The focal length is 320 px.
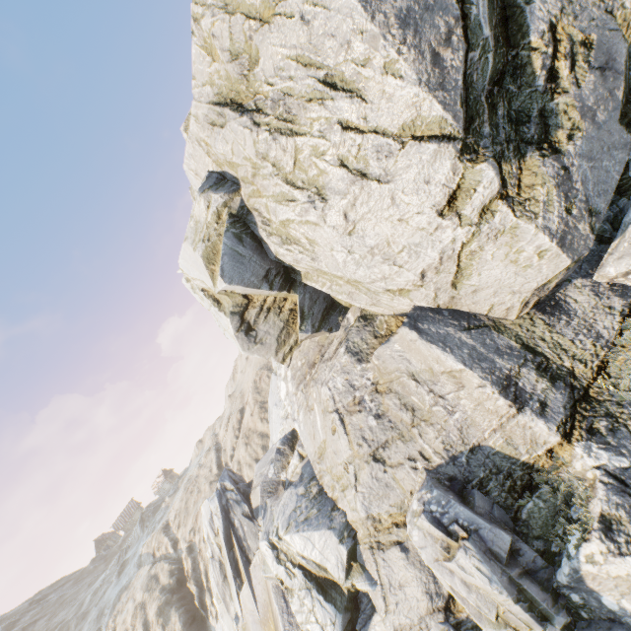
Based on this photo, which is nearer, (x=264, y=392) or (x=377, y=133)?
(x=377, y=133)

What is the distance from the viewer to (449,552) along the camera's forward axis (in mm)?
8336

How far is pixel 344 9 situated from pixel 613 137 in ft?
23.2

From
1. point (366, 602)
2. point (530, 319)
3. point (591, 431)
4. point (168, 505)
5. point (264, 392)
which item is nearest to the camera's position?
point (591, 431)

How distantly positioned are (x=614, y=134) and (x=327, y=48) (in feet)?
23.9

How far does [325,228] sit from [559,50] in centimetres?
706

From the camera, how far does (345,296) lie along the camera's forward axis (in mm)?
12805

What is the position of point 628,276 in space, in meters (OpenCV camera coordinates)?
(8.03, -1.00, 8.09)

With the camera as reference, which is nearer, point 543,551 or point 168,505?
point 543,551

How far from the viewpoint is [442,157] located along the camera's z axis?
7.68 metres

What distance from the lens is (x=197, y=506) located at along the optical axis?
3516cm

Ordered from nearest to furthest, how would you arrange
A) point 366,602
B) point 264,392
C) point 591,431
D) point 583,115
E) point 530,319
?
point 583,115
point 591,431
point 530,319
point 366,602
point 264,392

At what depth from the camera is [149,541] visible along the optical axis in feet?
135

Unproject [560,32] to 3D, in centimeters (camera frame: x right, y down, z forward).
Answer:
(573, -663, 738)

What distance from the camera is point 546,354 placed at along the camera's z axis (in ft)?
29.4

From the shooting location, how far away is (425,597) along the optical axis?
9625mm

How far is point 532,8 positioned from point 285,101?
640 cm

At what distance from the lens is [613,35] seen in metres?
7.34

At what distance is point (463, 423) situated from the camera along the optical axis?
977cm

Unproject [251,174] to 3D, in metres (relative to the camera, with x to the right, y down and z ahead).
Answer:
(-2.44, -5.43, 12.12)

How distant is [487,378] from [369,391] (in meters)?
4.42

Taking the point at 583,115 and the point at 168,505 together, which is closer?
the point at 583,115

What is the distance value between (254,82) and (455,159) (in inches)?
275
